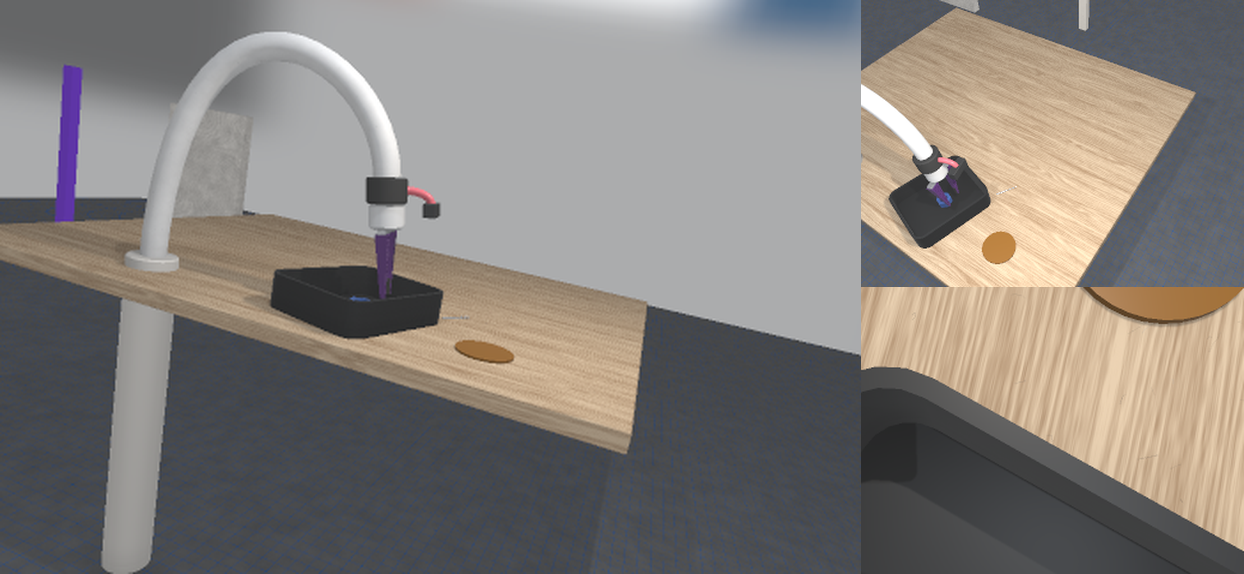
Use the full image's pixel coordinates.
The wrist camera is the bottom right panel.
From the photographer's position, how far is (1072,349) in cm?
19.6

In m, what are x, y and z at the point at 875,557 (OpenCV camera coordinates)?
(-0.072, 0.053, 0.161)

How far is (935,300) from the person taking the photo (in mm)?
188

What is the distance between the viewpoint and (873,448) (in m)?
0.168

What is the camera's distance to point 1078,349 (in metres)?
0.197

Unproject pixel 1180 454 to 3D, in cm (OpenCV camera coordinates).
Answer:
(5.4, 1.1, 19.8)

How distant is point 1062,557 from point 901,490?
73 millimetres

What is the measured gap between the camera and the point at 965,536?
0.556 feet

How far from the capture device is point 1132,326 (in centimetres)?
20.4

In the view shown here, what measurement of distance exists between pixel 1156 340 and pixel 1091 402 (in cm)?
4.2

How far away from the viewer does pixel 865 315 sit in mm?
180

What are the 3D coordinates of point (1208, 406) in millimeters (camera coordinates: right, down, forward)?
(67, -11, 204)

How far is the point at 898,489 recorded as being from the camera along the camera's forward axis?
167 millimetres

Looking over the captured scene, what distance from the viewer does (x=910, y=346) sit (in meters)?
0.182
